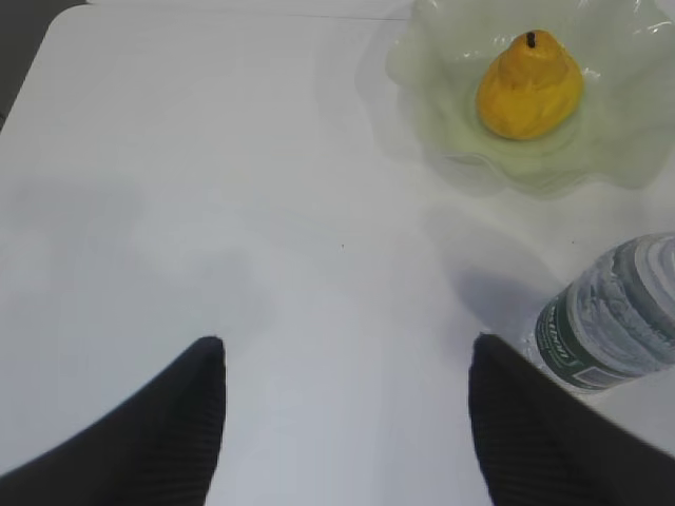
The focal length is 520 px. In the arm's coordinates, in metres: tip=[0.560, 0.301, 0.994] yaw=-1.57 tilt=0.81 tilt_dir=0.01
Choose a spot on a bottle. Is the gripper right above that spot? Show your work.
Bottle: pixel (603, 334)
Where the gripper would land: (344, 441)
Gap right in the picture ≈ 0.119 m
Gap up in the picture ≈ 0.041 m
Picture right, in the arm's axes = (cos(yaw), sin(yaw)) = (cos(-1.57), sin(-1.57)) = (0.001, -1.000)
Picture up, in the arm's axes = (-sin(yaw), cos(yaw)) = (1.000, 0.001)
Move = gap right × picture right + gap up × picture up = 0.119 × (0.001, -1.000) + 0.041 × (1.000, 0.001) = (0.041, -0.119) m
New position = tip + move = (0.560, 0.301) + (0.041, -0.119) = (0.601, 0.182) m
Distance to move = √(0.041² + (-0.119)²) = 0.126 m
Lined up (within 0.02 m)? 0.126 ≥ 0.02, so no
